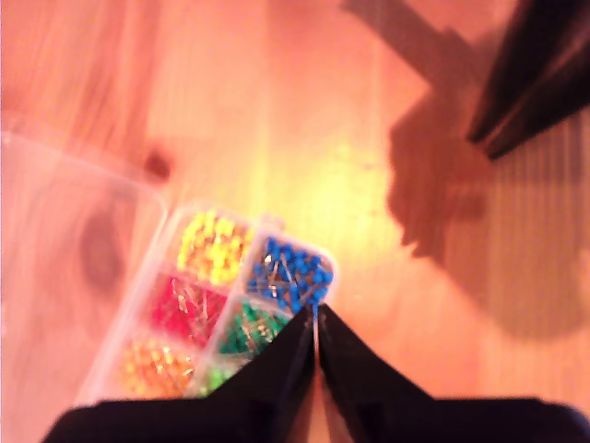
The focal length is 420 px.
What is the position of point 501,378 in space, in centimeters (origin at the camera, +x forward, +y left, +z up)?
(15.2, -7.3, -5.5)

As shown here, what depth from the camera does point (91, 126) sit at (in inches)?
7.03

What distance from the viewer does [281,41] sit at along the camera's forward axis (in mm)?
177

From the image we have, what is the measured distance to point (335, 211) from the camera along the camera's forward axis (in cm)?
16.5

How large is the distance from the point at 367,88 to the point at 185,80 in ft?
0.252

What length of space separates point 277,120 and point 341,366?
0.366 ft

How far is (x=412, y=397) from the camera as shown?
7.7 centimetres

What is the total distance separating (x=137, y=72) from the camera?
0.592ft

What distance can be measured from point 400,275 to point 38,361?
14.6 cm

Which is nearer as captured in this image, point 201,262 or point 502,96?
point 502,96

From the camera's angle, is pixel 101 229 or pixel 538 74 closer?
pixel 538 74

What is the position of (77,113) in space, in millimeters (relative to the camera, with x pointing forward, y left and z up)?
(180, 96, 49)

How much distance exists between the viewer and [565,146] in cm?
16.1

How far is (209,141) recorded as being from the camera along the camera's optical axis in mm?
173

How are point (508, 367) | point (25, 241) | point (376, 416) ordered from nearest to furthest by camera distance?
1. point (376, 416)
2. point (508, 367)
3. point (25, 241)

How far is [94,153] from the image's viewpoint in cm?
17.7

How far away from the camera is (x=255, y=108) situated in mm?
174

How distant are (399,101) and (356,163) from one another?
31 mm

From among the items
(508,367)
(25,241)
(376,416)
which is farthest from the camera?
(25,241)

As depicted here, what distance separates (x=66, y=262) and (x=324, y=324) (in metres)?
0.117

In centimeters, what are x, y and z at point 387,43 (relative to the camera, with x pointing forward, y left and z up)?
(17.3, -3.6, 7.5)

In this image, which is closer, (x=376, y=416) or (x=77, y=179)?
(x=376, y=416)

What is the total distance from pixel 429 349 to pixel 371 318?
2.3 centimetres
